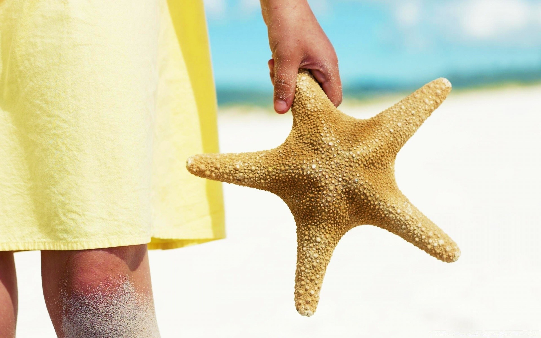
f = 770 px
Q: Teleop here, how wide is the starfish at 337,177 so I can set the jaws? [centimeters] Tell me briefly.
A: 20.9 cm
